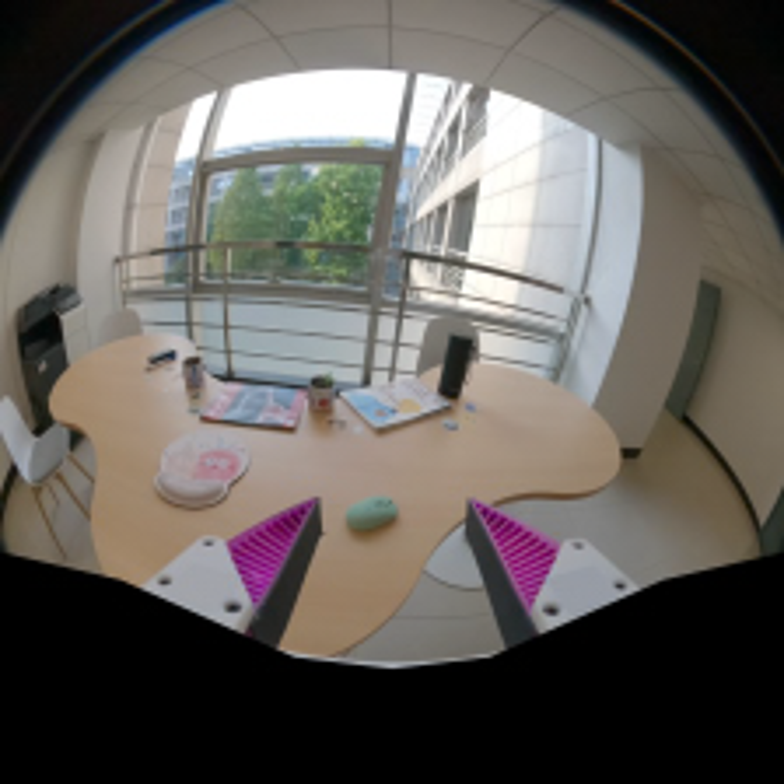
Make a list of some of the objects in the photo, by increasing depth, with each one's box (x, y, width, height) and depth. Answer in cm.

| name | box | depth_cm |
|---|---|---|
| green computer mouse | [346, 497, 53, 35] | 51.3 |
| pink mouse pad | [154, 430, 94, 78] | 54.5 |
| small potted plant | [308, 374, 28, 39] | 78.5 |
| magazine | [200, 385, 108, 45] | 80.3 |
| magazine | [340, 378, 112, 52] | 92.3 |
| black cylindrical speaker | [438, 336, 34, 63] | 93.3 |
| white chair | [416, 315, 64, 59] | 168.7 |

